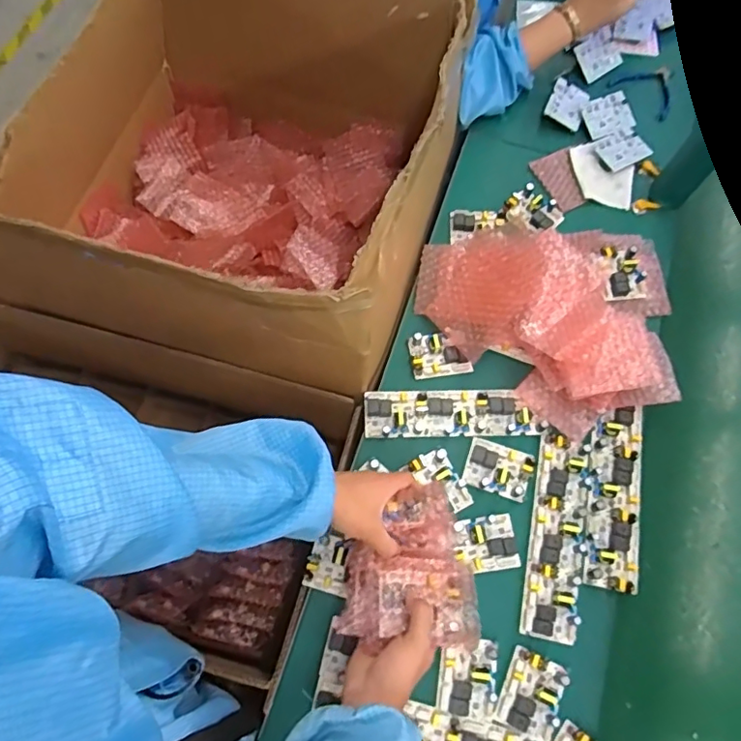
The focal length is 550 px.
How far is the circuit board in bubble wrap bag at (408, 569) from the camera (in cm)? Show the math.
Endpoints: (437, 482), (437, 647)
Real size ≈ 16.9 cm
Size in the image = 647 − 482 = 165 px
Distance = focal length × real size / size in the image = 550 × 16.9 / 165 = 56.3 cm
